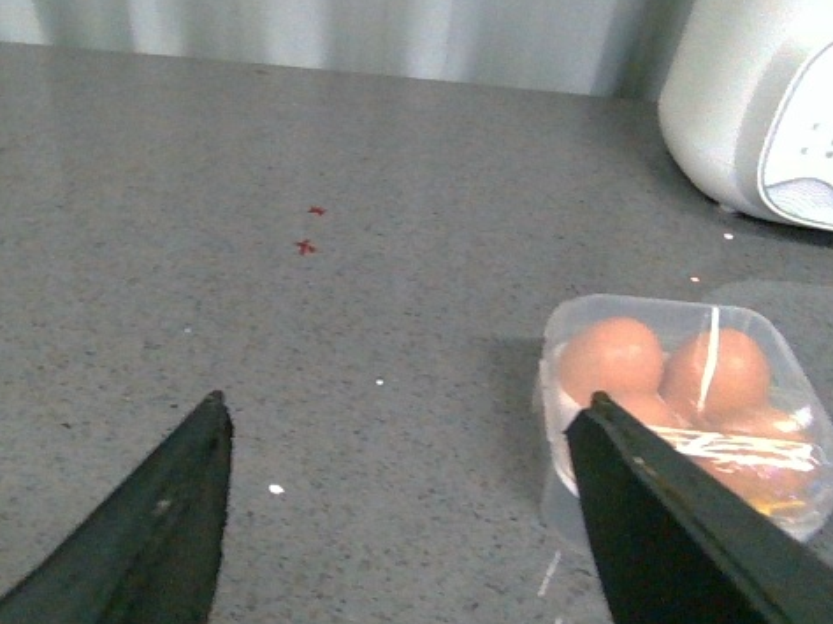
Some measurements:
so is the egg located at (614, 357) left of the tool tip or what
no

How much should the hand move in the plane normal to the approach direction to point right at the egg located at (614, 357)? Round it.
It's 11 cm right and 11 cm down.

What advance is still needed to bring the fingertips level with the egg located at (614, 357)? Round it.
Around 16 cm to go.

